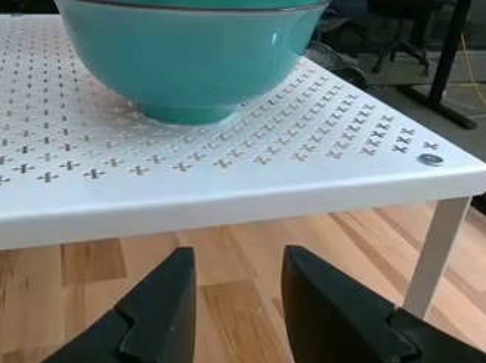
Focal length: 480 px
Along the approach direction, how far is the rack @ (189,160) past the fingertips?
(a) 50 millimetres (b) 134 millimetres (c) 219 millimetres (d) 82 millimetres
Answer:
d
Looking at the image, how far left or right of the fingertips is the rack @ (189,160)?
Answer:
Left by 15 millimetres
